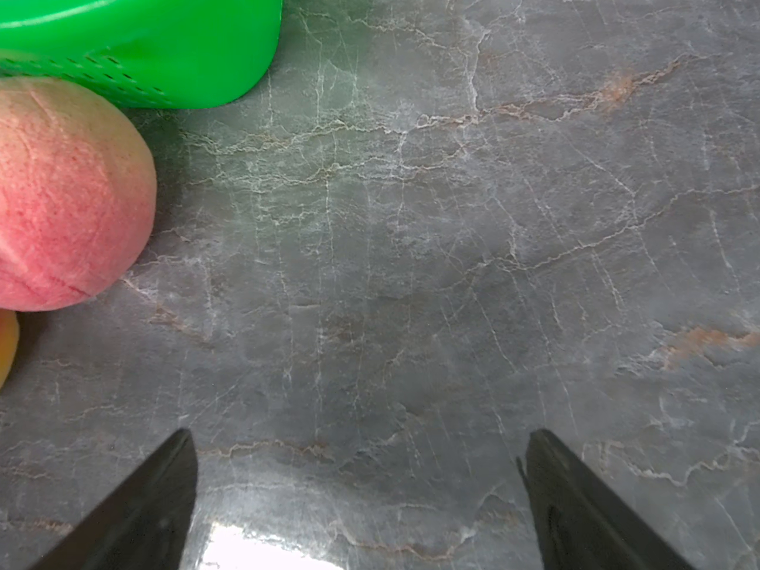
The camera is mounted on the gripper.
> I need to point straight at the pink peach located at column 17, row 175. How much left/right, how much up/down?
left by 99 mm, up by 50 mm
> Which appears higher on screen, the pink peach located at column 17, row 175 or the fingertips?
the pink peach located at column 17, row 175
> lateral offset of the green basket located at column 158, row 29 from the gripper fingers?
left by 47 mm
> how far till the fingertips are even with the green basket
about 39 mm
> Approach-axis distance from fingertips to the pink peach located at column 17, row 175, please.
about 46 mm
